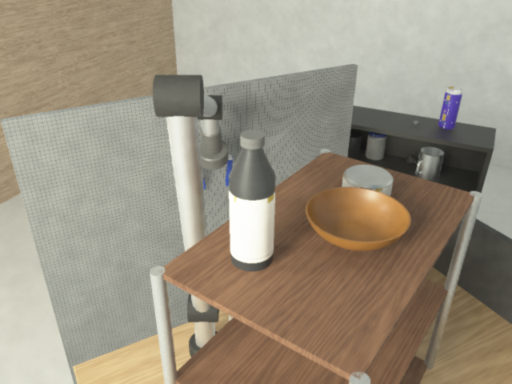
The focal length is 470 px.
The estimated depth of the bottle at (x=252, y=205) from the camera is 59.4 centimetres.
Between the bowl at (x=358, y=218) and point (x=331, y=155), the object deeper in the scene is point (x=331, y=155).
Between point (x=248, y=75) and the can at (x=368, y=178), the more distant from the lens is point (x=248, y=75).
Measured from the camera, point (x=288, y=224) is 74.8 centimetres away.
